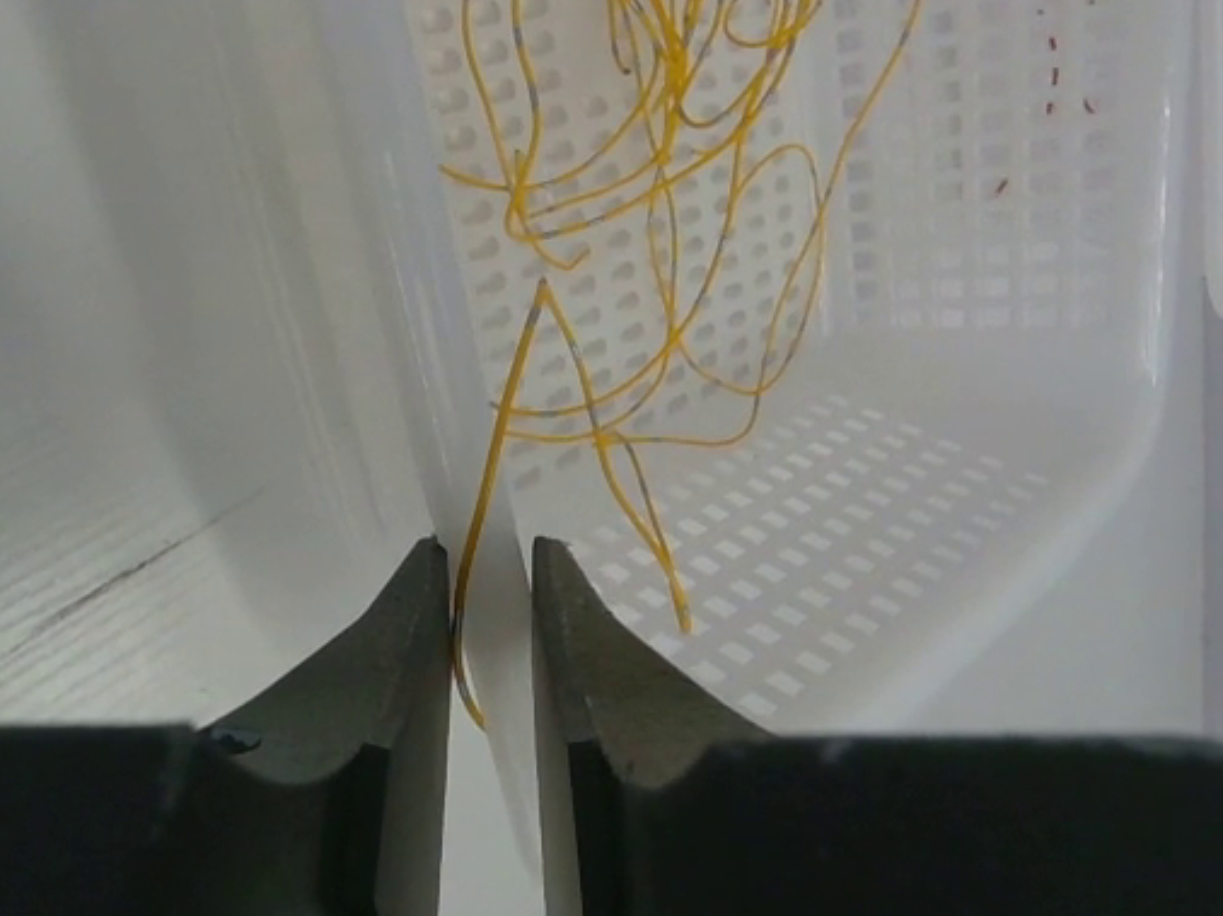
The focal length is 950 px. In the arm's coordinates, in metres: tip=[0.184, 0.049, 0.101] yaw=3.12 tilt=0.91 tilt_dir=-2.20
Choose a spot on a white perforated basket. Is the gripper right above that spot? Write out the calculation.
White perforated basket: at (955, 428)
Spot straight below the gripper: (490, 559)
Error right in the picture ≈ 0.200 m
Error up in the picture ≈ -0.003 m
Picture right, in the arm's axes = (cos(yaw), sin(yaw)) = (cos(3.12), sin(3.12)) = (-1.000, 0.022)
Picture up, in the arm's axes = (-sin(yaw), cos(yaw)) = (-0.022, -1.000)
Move = error right × picture right + error up × picture up = 0.200 × (-1.000, 0.022) + (-0.003) × (-0.022, -1.000) = (-0.200, 0.007) m
New position = tip + move = (0.184, 0.049) + (-0.200, 0.007) = (-0.016, 0.056) m
Distance to move = √((-0.200)² + 0.007²) = 0.200 m
Lined up (within 0.02 m)? 0.200 ≥ 0.02, so no
